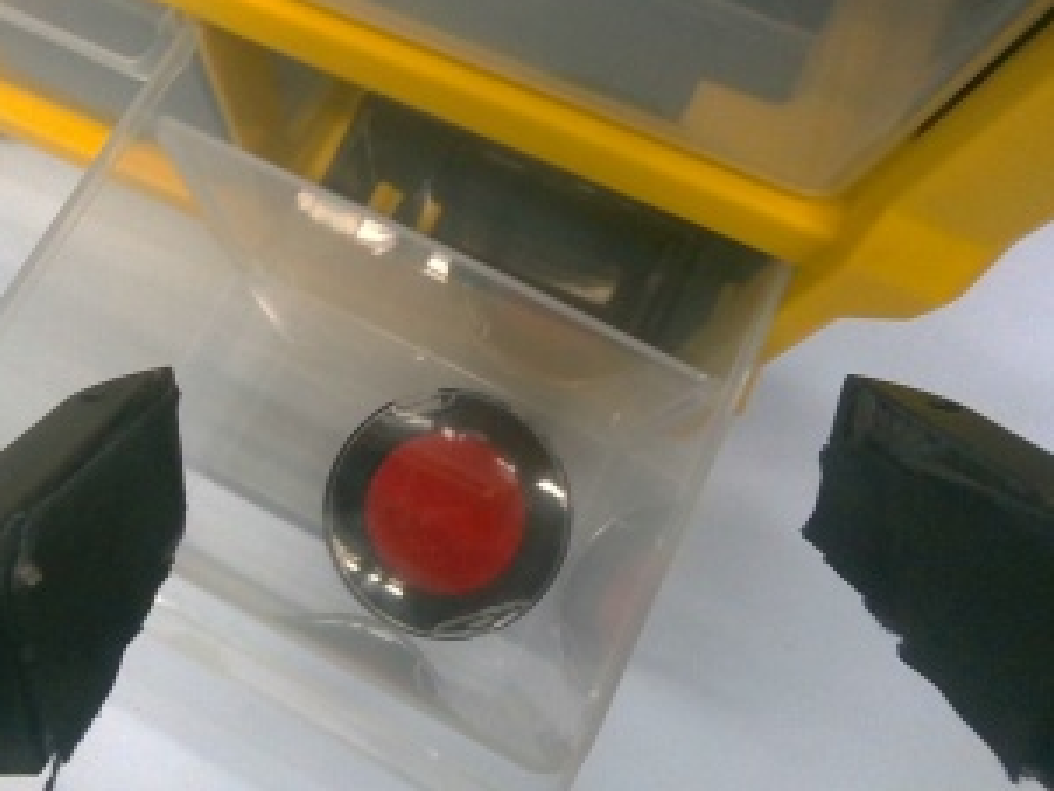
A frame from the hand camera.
In reality, the red disc is 39 millimeters wide.
The camera is separated from the red disc by 190 millimeters.
